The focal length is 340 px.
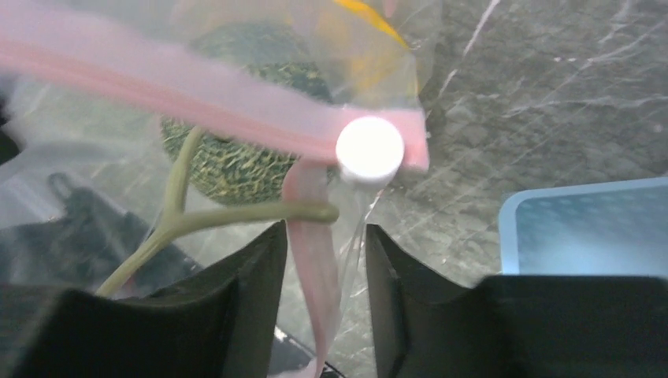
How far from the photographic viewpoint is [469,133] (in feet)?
1.005

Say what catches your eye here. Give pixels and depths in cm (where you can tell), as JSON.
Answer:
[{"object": "long thin green pod", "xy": [236, 214]}, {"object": "zipper", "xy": [197, 93], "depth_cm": 6.7}]

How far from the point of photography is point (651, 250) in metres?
0.272

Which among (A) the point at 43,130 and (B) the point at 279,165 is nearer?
(B) the point at 279,165

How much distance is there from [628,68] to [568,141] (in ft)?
0.227

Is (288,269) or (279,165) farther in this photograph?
(288,269)

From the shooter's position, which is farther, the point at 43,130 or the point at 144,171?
the point at 43,130

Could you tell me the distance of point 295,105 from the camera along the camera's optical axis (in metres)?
0.079

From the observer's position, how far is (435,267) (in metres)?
0.324

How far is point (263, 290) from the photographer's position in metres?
0.100

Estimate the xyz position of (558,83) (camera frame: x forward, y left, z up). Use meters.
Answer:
(0.284, -0.183, 0.088)

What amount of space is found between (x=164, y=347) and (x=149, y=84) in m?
0.045

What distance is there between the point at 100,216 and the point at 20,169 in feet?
0.541

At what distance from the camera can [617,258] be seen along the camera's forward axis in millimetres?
278

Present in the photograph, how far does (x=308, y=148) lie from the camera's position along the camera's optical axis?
0.257 ft

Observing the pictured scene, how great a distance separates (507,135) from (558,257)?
114 millimetres

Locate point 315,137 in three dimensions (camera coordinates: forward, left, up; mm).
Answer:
(79, 6, 12)

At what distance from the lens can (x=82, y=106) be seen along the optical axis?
433 millimetres
